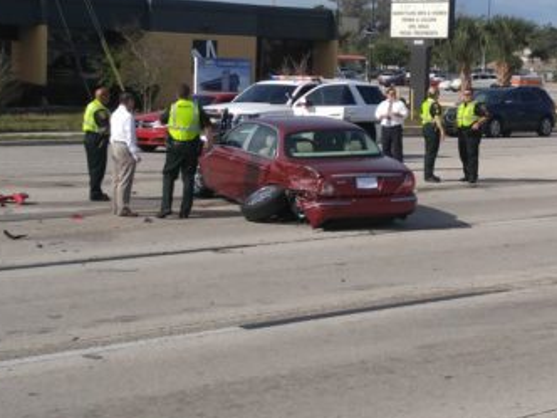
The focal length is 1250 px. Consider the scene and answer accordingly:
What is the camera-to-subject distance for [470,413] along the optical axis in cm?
791

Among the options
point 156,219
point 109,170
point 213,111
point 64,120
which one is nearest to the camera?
point 156,219

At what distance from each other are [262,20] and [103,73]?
11111 mm

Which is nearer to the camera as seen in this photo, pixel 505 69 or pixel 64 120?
pixel 64 120

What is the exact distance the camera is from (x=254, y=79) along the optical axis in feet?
187

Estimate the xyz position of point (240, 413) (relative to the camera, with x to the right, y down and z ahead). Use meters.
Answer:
(-0.23, 1.26, 7.74)

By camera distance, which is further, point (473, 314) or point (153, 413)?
point (473, 314)

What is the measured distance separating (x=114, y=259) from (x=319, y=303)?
3.10 m

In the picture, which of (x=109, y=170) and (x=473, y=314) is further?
(x=109, y=170)

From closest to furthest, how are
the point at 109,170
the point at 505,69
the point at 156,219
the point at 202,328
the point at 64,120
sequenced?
the point at 202,328, the point at 156,219, the point at 109,170, the point at 64,120, the point at 505,69

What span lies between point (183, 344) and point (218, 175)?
844 cm

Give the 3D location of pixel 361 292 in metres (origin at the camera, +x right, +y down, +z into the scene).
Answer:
(0.79, 0.80, 12.00)

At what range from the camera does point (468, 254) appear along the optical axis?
14.8 m

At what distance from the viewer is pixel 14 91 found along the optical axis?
144 ft

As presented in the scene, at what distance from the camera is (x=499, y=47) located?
212 ft

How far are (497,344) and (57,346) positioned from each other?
3.42 meters

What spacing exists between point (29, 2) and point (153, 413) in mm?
43319

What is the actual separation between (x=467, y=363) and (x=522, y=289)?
11.7 ft

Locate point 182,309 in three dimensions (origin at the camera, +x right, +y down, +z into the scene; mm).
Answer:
(-842, 877, 10950)

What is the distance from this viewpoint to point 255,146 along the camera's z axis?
56.0ft

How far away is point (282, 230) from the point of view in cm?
1620

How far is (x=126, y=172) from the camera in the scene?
673 inches

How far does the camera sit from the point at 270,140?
16742mm
